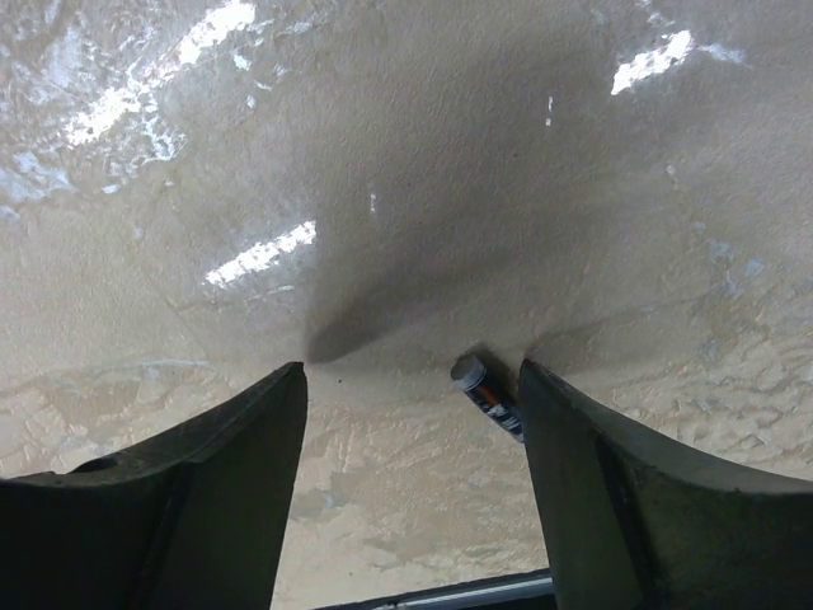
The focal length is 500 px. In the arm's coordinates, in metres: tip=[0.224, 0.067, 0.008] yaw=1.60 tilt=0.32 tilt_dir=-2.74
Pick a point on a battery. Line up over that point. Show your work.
Battery: pixel (473, 378)
Spot straight below the gripper: (413, 365)
Offset right in the image ≈ 0.018 m
Offset up in the image ≈ -0.002 m
Image right, in the arm's axes = (cos(yaw), sin(yaw)) = (cos(1.60), sin(1.60)) = (-0.029, 1.000)
Image up, in the arm's axes = (-sin(yaw), cos(yaw)) = (-1.000, -0.029)
Move = offset right · image right + offset up · image up = 0.018 · (-0.029, 1.000) + (-0.002) · (-1.000, -0.029) = (0.001, 0.018) m
New position = tip + move = (0.224, 0.067) + (0.001, 0.018) = (0.225, 0.085) m
Length of the move = √(0.001² + 0.018²) = 0.018 m
Lined up before the move (within 0.02 m)? 0.018 < 0.02, so yes
